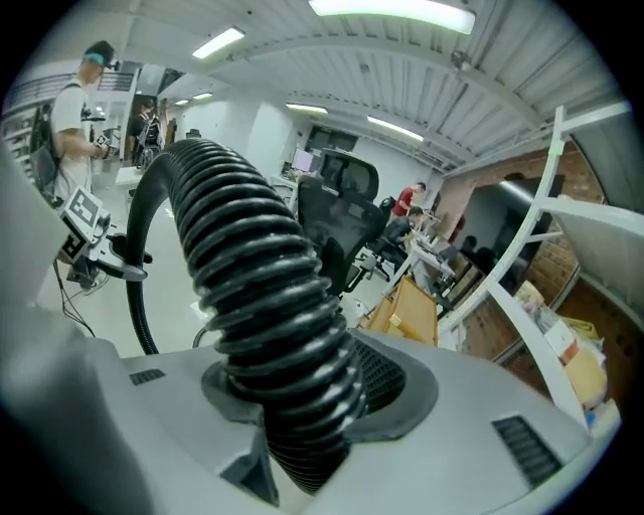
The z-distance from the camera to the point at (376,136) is 355 centimeters.
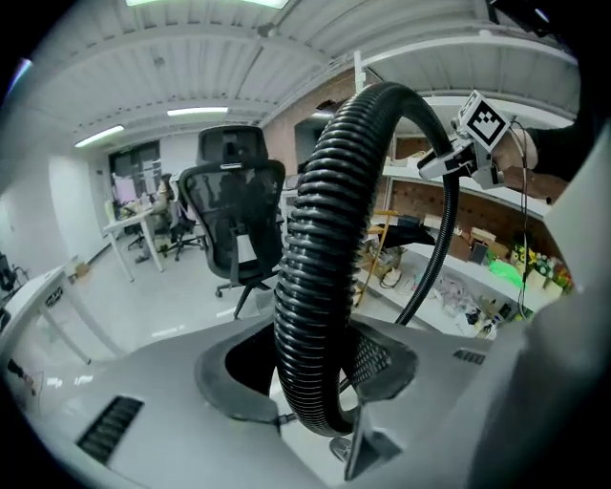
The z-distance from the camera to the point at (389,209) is 144 centimeters.
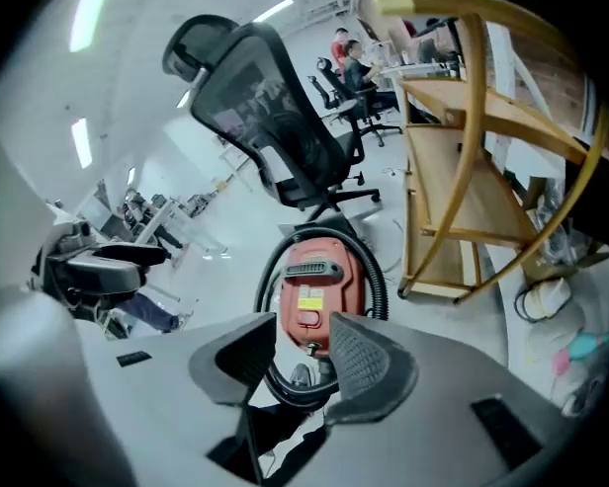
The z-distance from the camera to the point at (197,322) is 111 centimeters.
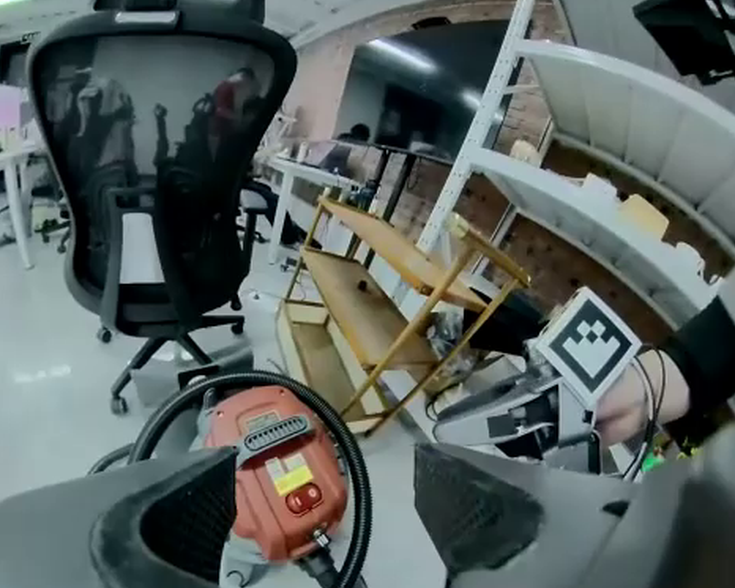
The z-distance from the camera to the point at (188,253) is 46 centimeters.
